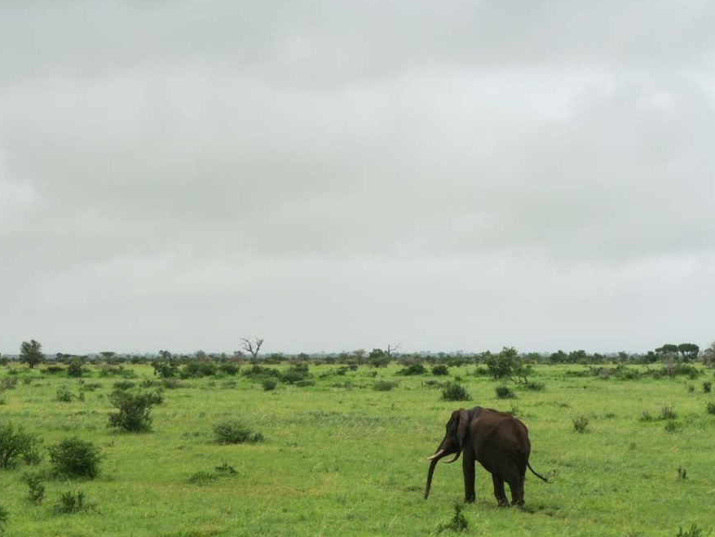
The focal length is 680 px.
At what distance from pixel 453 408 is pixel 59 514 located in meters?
24.5

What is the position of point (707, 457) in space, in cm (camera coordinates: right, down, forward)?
(1115, 604, 2174)

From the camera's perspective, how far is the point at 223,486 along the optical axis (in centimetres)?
1739

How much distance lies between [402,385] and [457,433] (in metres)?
36.2

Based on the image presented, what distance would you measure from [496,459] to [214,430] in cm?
1397

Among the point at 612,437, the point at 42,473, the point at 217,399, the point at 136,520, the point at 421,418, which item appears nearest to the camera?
the point at 136,520

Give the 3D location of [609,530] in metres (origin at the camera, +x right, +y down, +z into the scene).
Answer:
(4.97, 5.18, 13.33)

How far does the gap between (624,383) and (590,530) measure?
4362cm

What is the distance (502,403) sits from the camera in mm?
38371

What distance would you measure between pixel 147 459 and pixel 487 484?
10.6m

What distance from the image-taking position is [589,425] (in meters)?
29.3

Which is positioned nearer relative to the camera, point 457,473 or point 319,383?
point 457,473

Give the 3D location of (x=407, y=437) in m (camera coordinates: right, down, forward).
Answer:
(1.92, 6.58, 26.05)

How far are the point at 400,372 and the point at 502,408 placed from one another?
108ft

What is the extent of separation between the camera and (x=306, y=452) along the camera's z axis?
73.9ft

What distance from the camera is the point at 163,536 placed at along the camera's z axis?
12474 mm

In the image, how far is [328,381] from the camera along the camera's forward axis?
5736 centimetres

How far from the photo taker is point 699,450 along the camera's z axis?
23154 millimetres

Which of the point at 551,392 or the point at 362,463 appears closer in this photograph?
the point at 362,463

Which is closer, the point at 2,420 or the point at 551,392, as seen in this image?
the point at 2,420

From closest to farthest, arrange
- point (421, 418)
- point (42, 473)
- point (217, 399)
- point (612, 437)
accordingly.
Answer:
1. point (42, 473)
2. point (612, 437)
3. point (421, 418)
4. point (217, 399)

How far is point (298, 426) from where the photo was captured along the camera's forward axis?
29024mm

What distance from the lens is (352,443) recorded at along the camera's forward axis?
2447 cm
